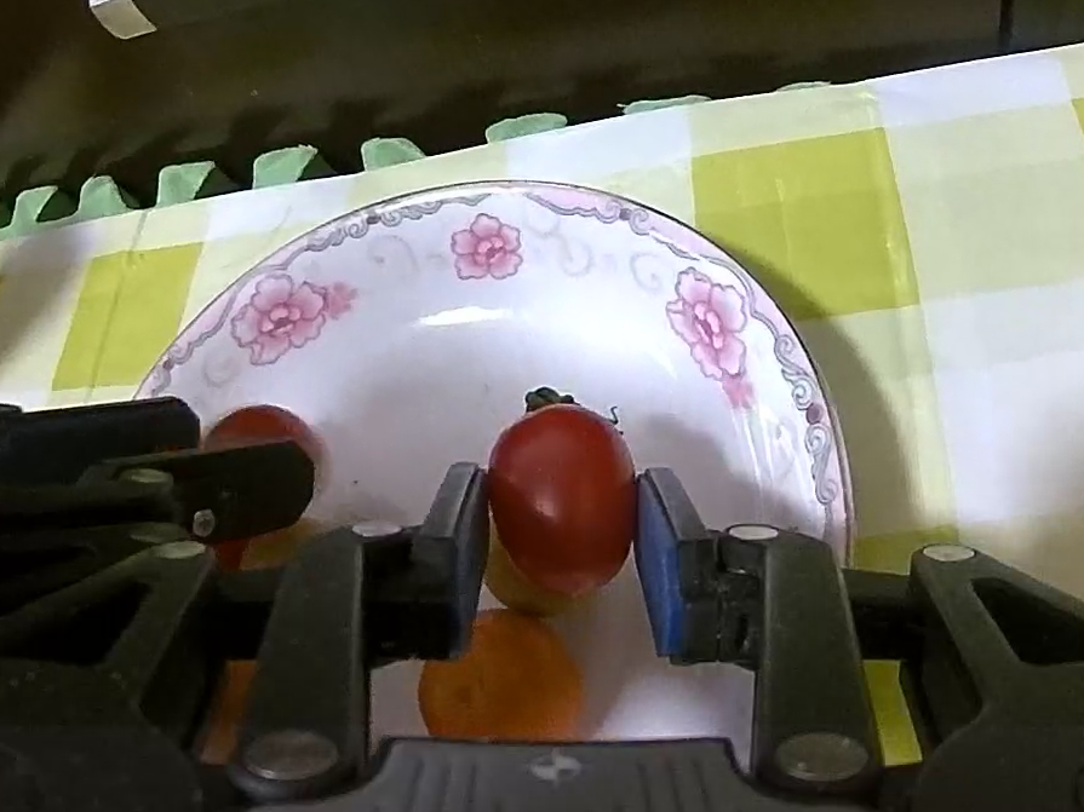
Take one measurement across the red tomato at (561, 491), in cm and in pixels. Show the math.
Real size ~ 3.1 cm
Edge pixels: (561, 403), (561, 594)
Apparent size = 594 - 403 = 191 px
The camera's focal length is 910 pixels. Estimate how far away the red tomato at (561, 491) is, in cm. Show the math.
Distance = focal length * real size / apparent size = 910 * 3.1 / 191 = 14.8 cm
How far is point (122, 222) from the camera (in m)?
0.325
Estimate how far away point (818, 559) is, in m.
0.091
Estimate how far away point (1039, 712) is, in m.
0.057
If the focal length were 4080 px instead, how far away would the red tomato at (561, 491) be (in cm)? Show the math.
Distance = focal length * real size / apparent size = 4080 * 3.1 / 191 = 66.2 cm
